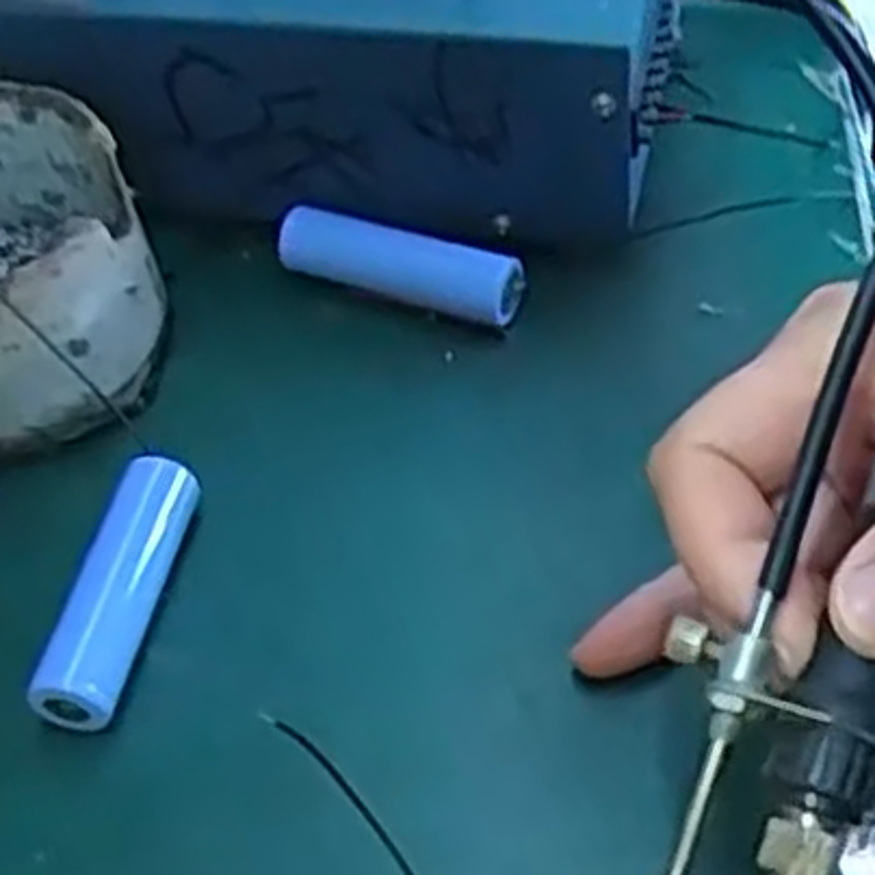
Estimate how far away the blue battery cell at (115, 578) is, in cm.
33.2
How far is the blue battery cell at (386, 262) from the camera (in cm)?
39.3
